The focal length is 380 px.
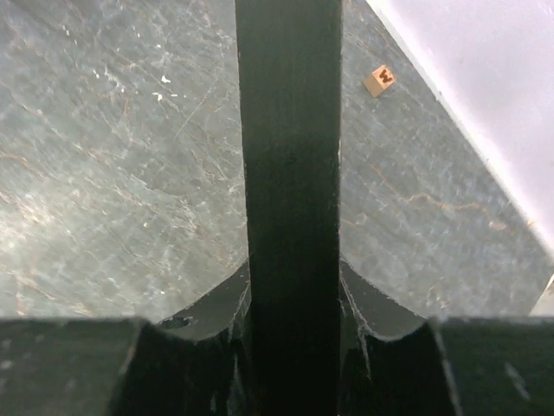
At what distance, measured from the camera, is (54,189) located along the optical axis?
0.41 m

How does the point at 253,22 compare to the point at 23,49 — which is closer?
the point at 253,22

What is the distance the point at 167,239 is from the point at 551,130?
54.2 cm

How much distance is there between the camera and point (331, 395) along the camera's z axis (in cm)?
9.4

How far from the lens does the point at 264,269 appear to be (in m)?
0.09

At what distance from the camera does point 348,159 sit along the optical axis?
530 millimetres

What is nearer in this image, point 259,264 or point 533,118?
point 259,264

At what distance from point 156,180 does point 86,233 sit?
0.303ft

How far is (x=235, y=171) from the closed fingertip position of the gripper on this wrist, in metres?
0.34

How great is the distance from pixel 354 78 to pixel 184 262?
362 millimetres

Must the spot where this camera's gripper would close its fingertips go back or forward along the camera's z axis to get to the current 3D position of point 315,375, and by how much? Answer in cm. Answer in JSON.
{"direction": "back", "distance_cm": 5.7}

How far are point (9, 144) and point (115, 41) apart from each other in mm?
169

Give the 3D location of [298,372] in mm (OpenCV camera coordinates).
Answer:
(5, 41, 93)

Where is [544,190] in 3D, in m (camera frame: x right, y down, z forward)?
(0.427, -0.028, 0.566)

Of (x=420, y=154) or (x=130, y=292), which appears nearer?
(x=130, y=292)

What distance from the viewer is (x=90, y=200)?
1.384 feet

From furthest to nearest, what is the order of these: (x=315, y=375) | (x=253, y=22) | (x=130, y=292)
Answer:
(x=130, y=292) > (x=315, y=375) > (x=253, y=22)

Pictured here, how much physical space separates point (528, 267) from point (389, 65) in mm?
401

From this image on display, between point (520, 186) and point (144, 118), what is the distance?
0.58 metres

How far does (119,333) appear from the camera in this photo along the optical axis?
0.114ft

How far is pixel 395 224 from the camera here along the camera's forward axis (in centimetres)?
53.2

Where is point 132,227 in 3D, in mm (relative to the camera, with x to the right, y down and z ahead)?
(-161, 22, 430)

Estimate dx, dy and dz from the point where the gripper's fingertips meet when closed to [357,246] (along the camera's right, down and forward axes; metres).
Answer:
(0.103, 0.036, 0.360)

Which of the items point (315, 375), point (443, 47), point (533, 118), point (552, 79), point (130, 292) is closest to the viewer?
point (315, 375)

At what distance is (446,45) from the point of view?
22.06 inches

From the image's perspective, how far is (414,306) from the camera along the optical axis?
516mm

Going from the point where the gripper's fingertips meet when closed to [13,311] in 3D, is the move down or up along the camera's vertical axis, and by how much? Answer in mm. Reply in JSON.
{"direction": "down", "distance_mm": 87}
